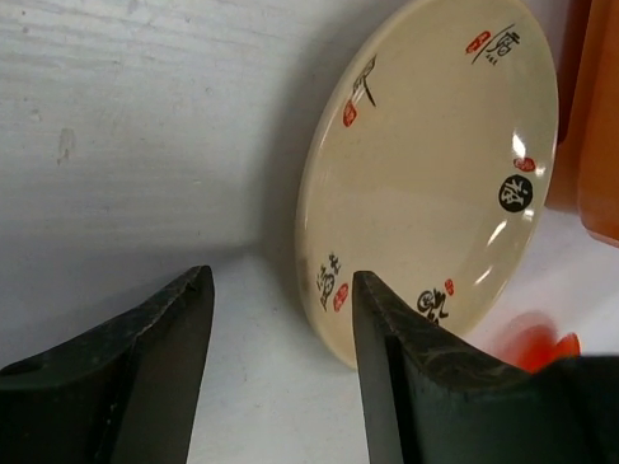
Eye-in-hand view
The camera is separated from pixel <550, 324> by 35 cm.
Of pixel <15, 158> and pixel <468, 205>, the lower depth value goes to pixel <15, 158>.
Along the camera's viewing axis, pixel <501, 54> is 20 cm out.
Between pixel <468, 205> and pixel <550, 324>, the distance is 17 cm.
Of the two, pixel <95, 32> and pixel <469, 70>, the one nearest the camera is pixel <95, 32>.
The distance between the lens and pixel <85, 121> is 12 cm.
